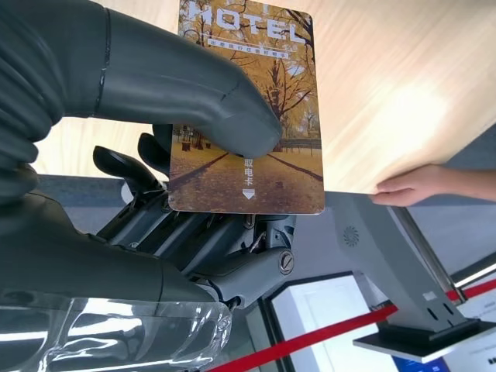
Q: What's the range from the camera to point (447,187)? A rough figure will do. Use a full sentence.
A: The estimated depth of point (447,187) from the camera is 60 centimetres.
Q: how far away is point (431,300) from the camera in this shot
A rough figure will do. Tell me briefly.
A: The depth of point (431,300) is 130 centimetres.
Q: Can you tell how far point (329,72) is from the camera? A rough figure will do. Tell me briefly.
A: From the lens, point (329,72) is about 34 centimetres away.
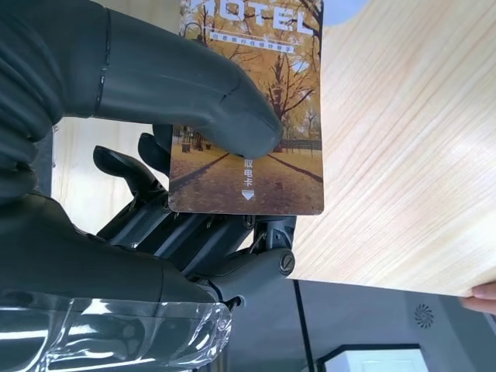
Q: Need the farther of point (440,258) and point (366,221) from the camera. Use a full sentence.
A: Of point (440,258) and point (366,221), the one sitting further away is point (440,258).
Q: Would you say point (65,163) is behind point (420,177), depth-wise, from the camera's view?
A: nope
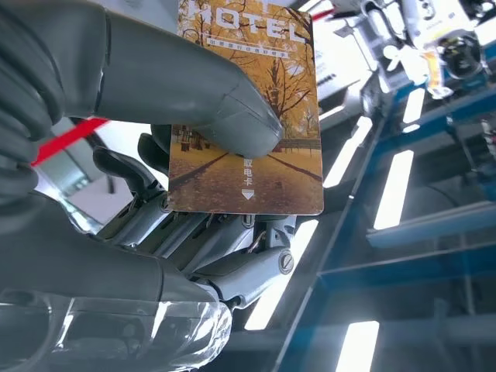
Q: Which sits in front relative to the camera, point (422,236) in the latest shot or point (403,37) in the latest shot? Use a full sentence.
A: Looking at point (422,236) in the latest shot and point (403,37) in the latest shot, the camera sits closer to point (403,37) in the latest shot.
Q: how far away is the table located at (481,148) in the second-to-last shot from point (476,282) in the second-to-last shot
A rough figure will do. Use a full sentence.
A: Measured point to point, point (476,282) in the second-to-last shot and the table located at (481,148) in the second-to-last shot are 32 centimetres apart.
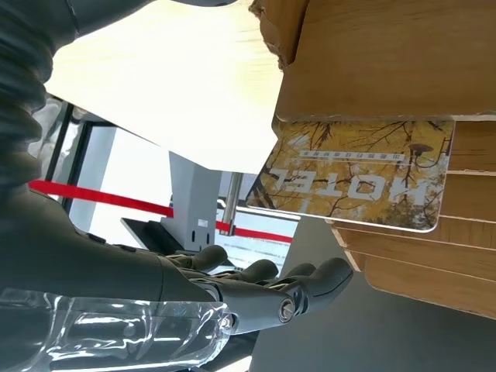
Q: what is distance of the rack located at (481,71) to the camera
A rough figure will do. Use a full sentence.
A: In this image, the depth of the rack located at (481,71) is roughly 9 centimetres.
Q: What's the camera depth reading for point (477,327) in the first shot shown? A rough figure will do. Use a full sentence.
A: The camera's distance to point (477,327) in the first shot shown comes out to 125 centimetres.
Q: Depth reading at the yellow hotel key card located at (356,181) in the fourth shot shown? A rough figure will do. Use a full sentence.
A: Relative to the camera, the yellow hotel key card located at (356,181) in the fourth shot shown sits at a depth of 10 centimetres.
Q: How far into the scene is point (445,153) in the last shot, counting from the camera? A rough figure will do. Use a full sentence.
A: From the lens, point (445,153) in the last shot is about 9 centimetres away.
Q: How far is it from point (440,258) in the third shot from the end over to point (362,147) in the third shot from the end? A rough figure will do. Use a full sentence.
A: The segment joining point (440,258) in the third shot from the end and point (362,147) in the third shot from the end has a length of 24 centimetres.
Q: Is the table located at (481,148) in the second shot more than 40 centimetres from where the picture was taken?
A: nope
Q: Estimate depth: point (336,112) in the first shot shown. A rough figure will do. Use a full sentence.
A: From the lens, point (336,112) in the first shot shown is about 40 centimetres away.
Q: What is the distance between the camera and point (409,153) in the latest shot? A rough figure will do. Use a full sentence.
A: From the look of it, point (409,153) in the latest shot is 10 centimetres from the camera.
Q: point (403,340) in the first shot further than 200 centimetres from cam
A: nope
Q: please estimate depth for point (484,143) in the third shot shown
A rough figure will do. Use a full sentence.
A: Measured from the camera, point (484,143) in the third shot shown is 219 centimetres away.
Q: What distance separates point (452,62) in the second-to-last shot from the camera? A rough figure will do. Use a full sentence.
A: Point (452,62) in the second-to-last shot is at a depth of 198 centimetres.
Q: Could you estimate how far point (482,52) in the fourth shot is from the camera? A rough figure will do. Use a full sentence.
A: In camera coordinates, point (482,52) in the fourth shot has a depth of 10 centimetres.
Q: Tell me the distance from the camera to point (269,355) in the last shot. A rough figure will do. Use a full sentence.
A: Relative to the camera, point (269,355) in the last shot sits at a depth of 30 centimetres.
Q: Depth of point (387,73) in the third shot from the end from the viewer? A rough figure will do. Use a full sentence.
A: From the look of it, point (387,73) in the third shot from the end is 20 centimetres from the camera.
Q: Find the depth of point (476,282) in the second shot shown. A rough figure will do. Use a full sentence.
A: The z-distance from the camera to point (476,282) in the second shot shown is 48 centimetres.
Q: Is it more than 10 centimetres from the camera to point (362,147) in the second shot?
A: yep
